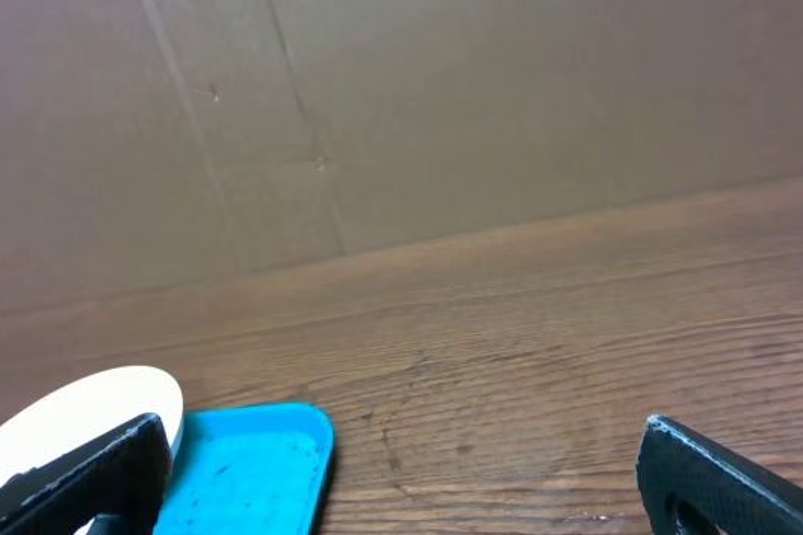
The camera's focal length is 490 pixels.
**Suppose you stand behind the camera facing the same way. Which shoulder, right or left, is the blue tray at x=256, y=449 closer to?**
Left

**Would it be wrong to say the white plate at x=88, y=407 is in the left half of the picture?**
No

